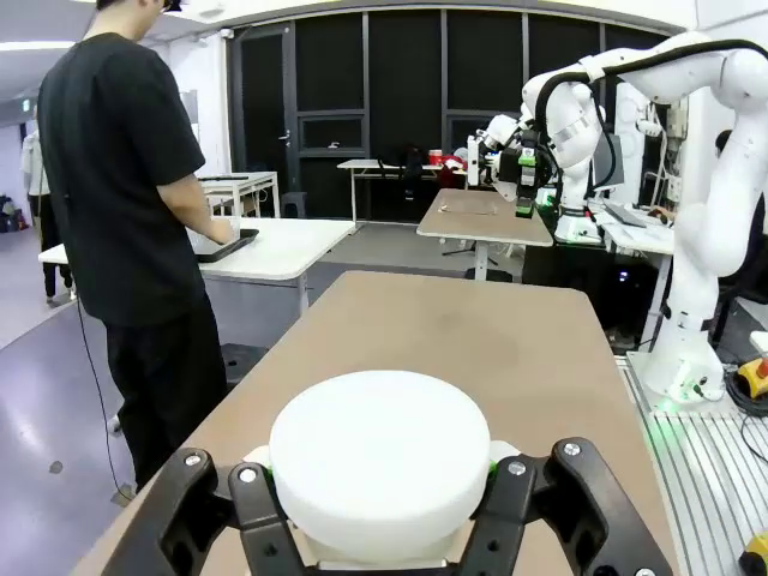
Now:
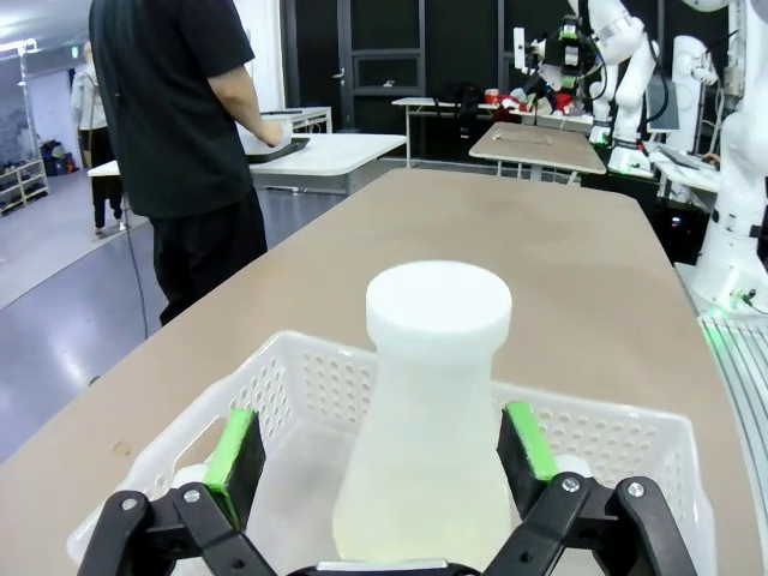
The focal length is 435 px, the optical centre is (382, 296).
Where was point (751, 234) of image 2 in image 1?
[703, 328]
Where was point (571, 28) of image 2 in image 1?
[530, 151]
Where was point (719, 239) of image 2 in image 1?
[671, 335]
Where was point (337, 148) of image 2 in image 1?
[286, 240]
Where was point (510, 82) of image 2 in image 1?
[454, 140]
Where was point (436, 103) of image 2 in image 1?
[380, 166]
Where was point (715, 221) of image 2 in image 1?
[667, 316]
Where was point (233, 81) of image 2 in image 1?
[182, 189]
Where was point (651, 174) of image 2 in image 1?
[598, 240]
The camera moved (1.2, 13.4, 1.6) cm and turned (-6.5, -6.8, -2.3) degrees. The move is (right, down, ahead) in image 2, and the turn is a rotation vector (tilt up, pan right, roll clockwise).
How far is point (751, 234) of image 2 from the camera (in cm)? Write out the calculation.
Same point in image 1: (703, 328)
Lens distortion: too large to triangulate
Depth ~ 60.7 cm
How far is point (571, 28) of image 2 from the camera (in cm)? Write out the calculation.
Same point in image 1: (530, 151)
Lens distortion: too large to triangulate
Depth ~ 53.3 cm
